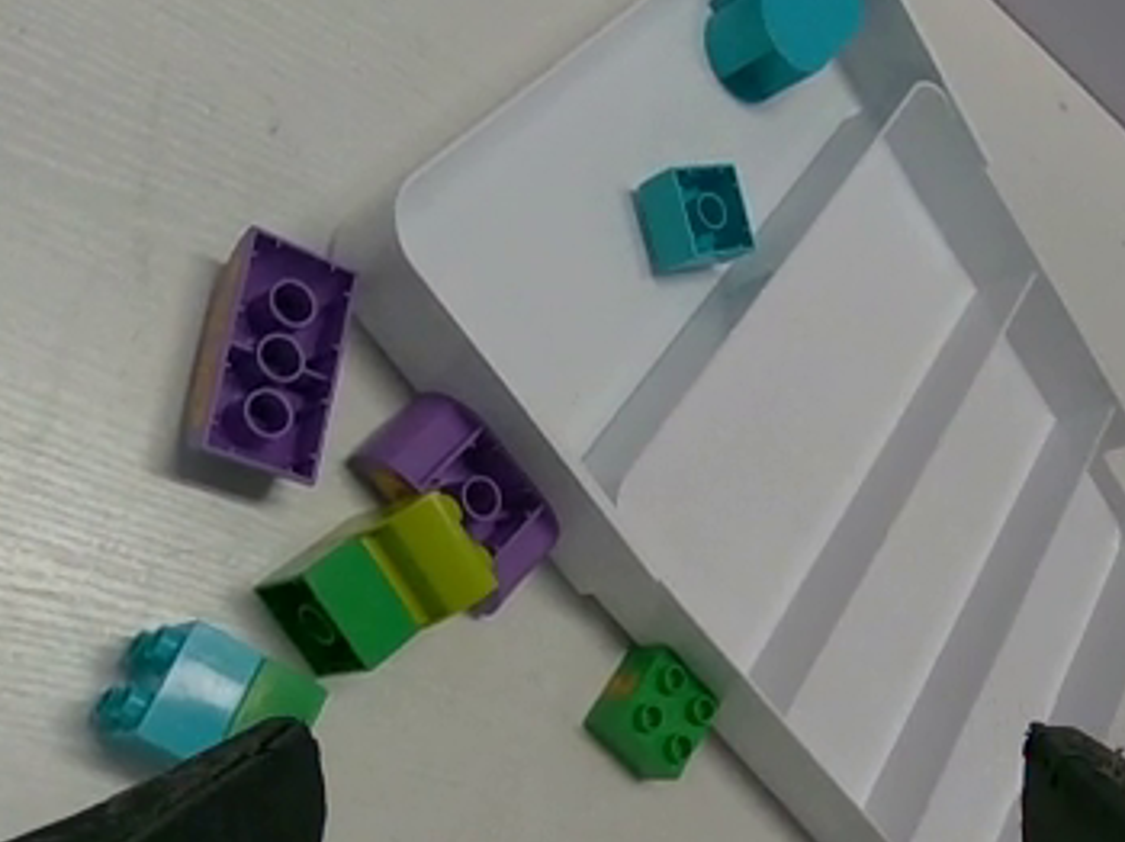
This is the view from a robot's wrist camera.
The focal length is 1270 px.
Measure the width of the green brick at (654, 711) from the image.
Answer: 3.5 centimetres
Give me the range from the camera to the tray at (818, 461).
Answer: 49.7 centimetres
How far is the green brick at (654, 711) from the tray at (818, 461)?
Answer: 13.9 centimetres
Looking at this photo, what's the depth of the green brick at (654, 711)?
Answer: 41.1 centimetres
